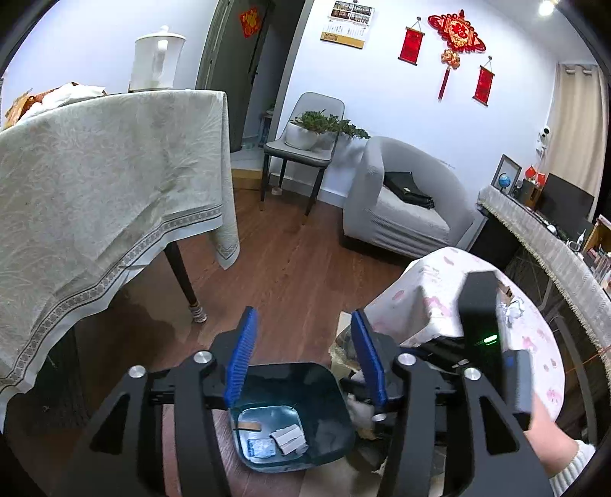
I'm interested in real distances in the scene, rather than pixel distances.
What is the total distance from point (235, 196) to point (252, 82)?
1706 millimetres

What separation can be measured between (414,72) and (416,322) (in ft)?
5.64

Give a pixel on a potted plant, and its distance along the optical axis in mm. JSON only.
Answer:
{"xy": [305, 142], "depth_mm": 1328}

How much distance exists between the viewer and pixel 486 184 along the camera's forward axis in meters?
1.41

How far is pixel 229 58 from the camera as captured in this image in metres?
1.60

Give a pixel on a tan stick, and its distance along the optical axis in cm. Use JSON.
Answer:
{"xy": [248, 426], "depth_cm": 49.7}

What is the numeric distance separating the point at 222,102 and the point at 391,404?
1.574 ft

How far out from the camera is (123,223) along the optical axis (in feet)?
0.86

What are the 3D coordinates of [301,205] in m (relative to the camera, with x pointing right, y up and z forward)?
(-0.014, 0.357, 1.712)

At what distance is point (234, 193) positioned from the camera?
5.337 feet

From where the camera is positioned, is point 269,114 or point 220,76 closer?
point 220,76

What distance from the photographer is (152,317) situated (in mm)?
707

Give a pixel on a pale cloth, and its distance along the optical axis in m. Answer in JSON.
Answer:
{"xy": [106, 184], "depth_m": 0.208}

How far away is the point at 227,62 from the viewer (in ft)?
5.34

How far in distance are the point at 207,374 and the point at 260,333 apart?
2.520 ft

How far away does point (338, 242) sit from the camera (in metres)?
1.41

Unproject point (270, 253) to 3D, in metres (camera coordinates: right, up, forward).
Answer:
(-0.165, -0.001, 1.175)

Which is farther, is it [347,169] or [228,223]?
[347,169]

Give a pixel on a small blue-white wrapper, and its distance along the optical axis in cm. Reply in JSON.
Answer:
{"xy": [261, 447], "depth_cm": 45.4}

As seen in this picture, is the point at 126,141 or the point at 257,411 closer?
the point at 126,141

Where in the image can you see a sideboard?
[553,244]

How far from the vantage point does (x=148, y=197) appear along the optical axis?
0.992 feet

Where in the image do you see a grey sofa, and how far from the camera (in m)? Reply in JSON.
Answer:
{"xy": [401, 214], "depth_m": 1.143}
